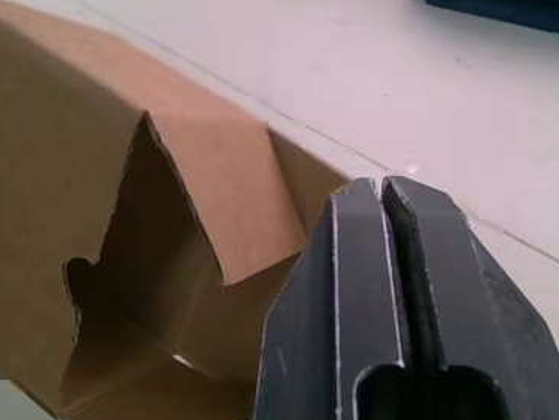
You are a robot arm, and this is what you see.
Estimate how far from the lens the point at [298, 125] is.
355 mm
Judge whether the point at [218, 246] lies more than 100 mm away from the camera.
Yes
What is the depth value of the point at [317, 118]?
361 mm
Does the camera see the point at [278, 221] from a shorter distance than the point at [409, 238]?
No
